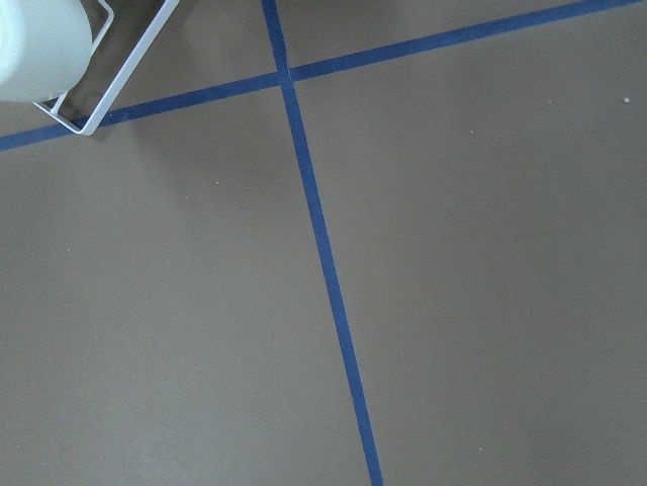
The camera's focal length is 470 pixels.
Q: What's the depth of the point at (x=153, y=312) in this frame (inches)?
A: about 14.3 in
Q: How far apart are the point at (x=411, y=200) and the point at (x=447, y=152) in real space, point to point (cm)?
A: about 4.4 cm
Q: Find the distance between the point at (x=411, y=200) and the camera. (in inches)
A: about 13.9 in
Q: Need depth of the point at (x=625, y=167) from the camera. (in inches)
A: about 13.8 in
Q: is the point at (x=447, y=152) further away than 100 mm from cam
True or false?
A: true
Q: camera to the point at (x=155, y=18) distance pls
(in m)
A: about 0.328 m
